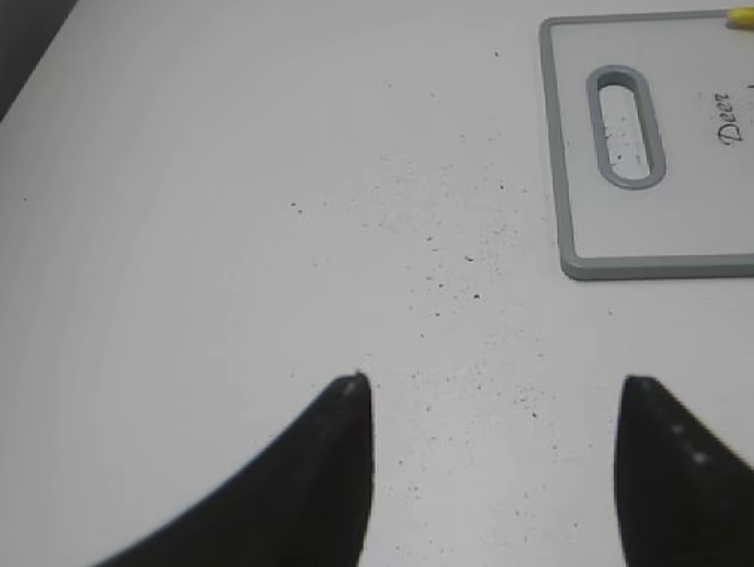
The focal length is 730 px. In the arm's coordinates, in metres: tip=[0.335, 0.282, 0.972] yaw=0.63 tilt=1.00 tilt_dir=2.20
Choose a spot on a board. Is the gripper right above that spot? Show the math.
Board: pixel (693, 211)
Spot straight below the gripper: below the picture
Error right in the picture ~ 0.121 m
Error up in the picture ~ 0.220 m
Picture right, in the arm's axes = (cos(yaw), sin(yaw)) = (cos(0.63), sin(0.63)) = (0.808, 0.589)
Picture up, in the arm's axes = (-sin(yaw), cos(yaw)) = (-0.589, 0.808)
Move = error right * picture right + error up * picture up = 0.121 * (0.808, 0.589) + 0.220 * (-0.589, 0.808) = (-0.032, 0.249) m
Target = tip + move = (0.335, 0.282) + (-0.032, 0.249) = (0.303, 0.531) m
Distance to move = sqrt((-0.032)**2 + 0.249**2) = 0.251 m
Lined up (within 0.02 m)? 0.251 >= 0.02, so no
